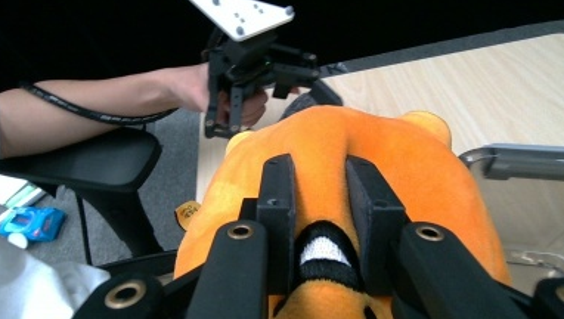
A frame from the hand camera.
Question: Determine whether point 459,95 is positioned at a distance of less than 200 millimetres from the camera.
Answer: no

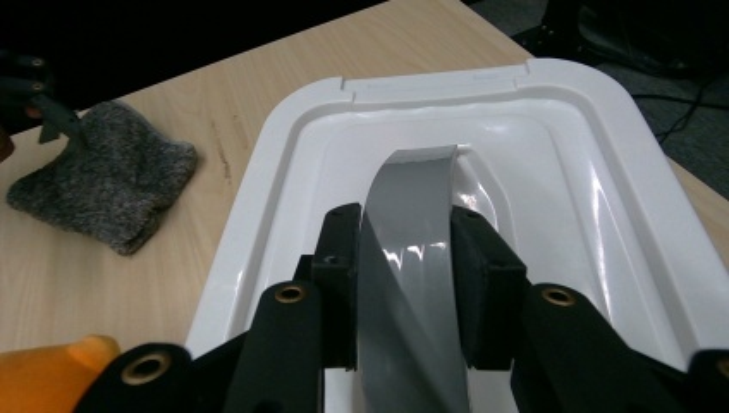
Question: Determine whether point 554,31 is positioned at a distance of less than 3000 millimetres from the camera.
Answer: yes

